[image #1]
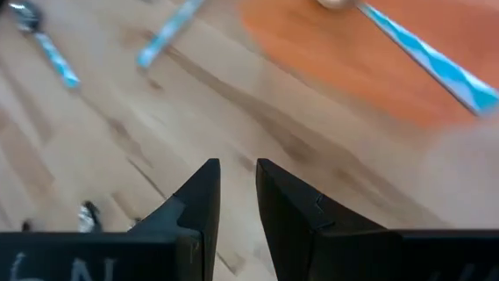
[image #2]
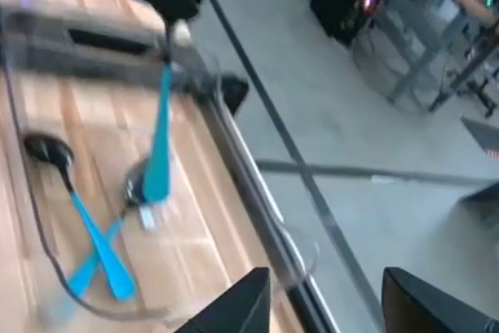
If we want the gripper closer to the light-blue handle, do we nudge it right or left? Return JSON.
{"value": "left"}
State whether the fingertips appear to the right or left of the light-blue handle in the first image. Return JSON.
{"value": "left"}
